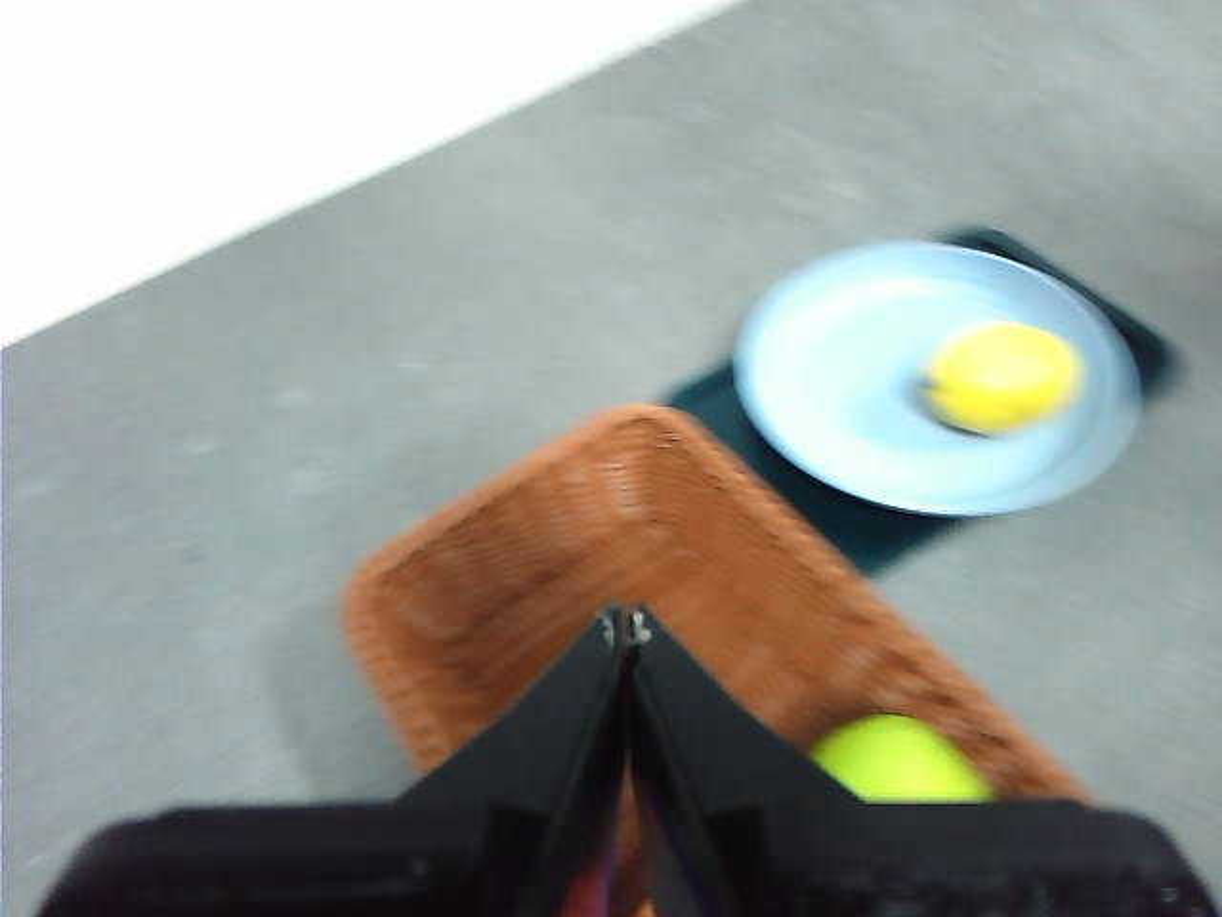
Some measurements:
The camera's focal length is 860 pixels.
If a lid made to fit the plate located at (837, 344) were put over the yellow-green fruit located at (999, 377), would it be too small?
No

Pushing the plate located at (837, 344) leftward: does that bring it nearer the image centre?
Yes

